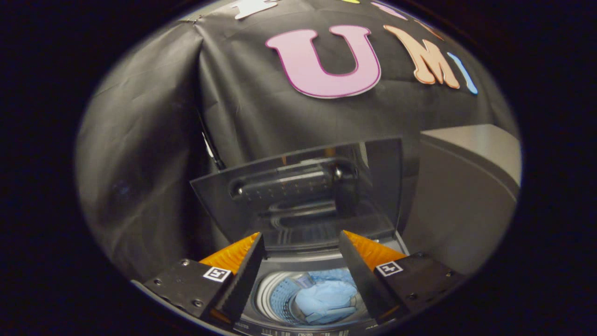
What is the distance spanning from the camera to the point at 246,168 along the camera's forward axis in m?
0.20

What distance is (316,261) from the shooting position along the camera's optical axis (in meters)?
0.26

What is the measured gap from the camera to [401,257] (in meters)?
0.08

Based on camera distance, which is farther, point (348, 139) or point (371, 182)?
point (348, 139)

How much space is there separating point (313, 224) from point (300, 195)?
73mm

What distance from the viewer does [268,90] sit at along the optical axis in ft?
1.18

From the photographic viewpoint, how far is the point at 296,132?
41.4cm

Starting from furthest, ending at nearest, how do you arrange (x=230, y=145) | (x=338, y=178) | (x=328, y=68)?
(x=230, y=145) > (x=328, y=68) > (x=338, y=178)

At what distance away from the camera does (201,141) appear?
36.6cm

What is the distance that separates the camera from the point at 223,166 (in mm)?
430

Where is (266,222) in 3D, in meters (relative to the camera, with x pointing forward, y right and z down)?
(0.245, -0.062, 0.096)

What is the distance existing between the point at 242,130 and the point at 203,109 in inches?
6.14

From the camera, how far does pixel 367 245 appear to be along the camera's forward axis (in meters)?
0.10

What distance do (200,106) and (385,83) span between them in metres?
0.55

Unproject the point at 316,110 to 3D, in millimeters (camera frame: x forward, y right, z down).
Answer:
(382, 38, -197)

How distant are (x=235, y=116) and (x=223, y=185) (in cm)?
28.6

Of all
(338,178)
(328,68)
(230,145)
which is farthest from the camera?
(230,145)

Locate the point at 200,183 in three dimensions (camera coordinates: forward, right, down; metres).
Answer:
(0.207, -0.166, 0.018)

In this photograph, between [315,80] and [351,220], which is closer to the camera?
[351,220]

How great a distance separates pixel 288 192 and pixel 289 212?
43 mm

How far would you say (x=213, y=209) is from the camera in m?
0.23

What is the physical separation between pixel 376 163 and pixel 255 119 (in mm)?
352

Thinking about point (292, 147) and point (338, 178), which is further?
point (292, 147)
